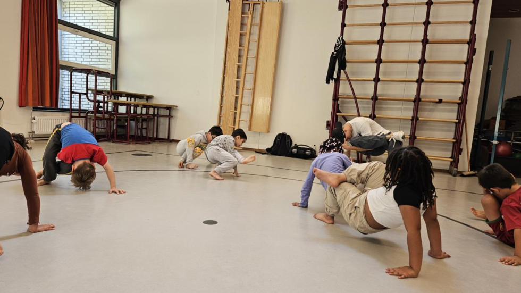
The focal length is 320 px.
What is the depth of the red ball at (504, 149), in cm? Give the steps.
Edges: (495, 149), (512, 149)
Real size ≈ 30.0 cm
Size in pixels = 512 − 495 = 17 px
Distance from the camera = focal length × real size / size in pixels = 320 × 30.0 / 17 = 564.7 cm
